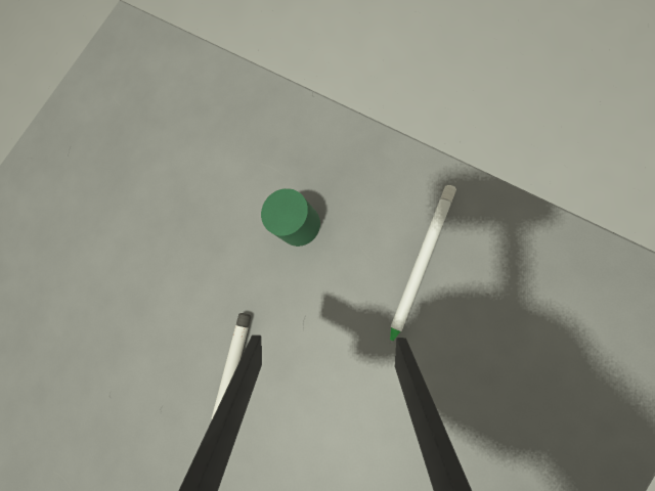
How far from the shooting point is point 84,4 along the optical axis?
58.35 inches

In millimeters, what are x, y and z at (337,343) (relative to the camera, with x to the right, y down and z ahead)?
(7, 66, 241)

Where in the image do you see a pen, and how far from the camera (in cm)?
(233,355), 24.7 cm

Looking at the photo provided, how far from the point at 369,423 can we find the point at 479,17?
121.8cm

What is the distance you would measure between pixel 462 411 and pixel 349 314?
3.52 inches

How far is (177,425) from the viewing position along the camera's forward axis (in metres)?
0.255

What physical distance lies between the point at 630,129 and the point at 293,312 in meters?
1.069

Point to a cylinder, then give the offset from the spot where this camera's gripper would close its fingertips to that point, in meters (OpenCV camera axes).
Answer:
(291, 217), offset (-0.024, -0.068, 0.065)

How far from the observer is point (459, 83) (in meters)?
1.026

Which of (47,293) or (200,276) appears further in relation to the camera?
(47,293)

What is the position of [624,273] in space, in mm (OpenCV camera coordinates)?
(176, 17, 211)

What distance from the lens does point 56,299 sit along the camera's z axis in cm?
30.3

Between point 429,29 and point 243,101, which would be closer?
point 243,101

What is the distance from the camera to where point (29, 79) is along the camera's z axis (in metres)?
1.463

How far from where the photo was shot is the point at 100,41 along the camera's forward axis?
358mm

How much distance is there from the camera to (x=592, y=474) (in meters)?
0.195

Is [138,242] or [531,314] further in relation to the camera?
[138,242]

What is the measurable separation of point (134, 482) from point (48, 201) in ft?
0.830

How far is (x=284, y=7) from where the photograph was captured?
4.048ft
